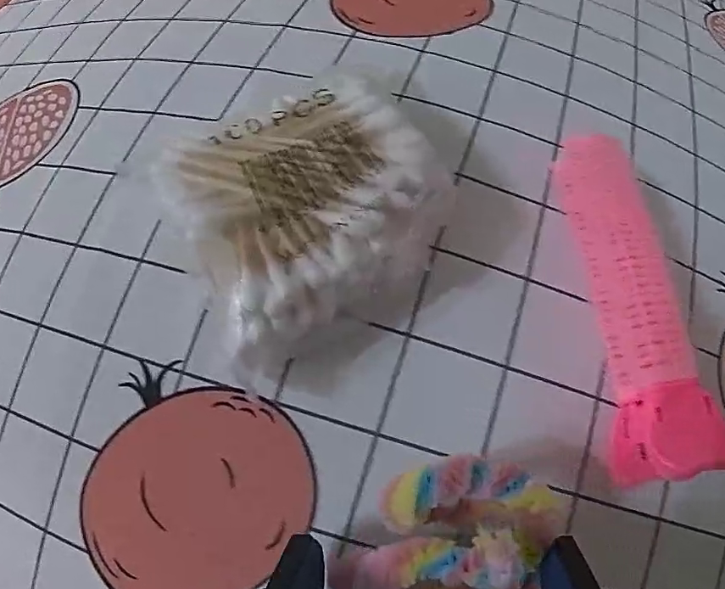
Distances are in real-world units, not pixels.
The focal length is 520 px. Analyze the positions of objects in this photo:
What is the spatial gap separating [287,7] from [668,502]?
0.804ft

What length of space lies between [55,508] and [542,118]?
0.701 feet

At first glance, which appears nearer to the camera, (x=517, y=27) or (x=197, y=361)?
(x=197, y=361)

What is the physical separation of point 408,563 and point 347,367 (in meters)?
0.057

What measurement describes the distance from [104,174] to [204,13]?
0.094 meters

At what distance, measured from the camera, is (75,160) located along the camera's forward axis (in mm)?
180

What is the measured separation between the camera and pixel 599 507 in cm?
12.8

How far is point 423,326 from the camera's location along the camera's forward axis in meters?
0.150

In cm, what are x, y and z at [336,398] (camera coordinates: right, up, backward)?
(-0.7, -2.9, -14.2)

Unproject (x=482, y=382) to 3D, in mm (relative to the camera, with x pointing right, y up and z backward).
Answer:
(34, -25, -144)

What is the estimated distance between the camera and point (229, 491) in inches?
5.22

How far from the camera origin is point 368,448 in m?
0.137

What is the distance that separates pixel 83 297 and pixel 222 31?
0.127m

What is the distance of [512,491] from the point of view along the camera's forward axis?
0.392 feet

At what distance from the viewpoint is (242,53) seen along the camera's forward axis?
197 mm

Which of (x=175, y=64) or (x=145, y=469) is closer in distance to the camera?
(x=145, y=469)

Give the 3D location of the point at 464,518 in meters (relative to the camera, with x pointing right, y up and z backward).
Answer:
(0.024, -0.054, -0.116)

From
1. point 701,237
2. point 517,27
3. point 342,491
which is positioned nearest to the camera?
point 342,491

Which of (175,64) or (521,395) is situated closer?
(521,395)

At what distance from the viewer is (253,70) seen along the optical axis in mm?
192

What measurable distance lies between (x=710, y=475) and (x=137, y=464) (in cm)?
17.7

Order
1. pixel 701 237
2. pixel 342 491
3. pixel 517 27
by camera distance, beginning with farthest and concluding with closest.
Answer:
1. pixel 517 27
2. pixel 701 237
3. pixel 342 491

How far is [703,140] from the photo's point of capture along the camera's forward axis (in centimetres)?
18.2
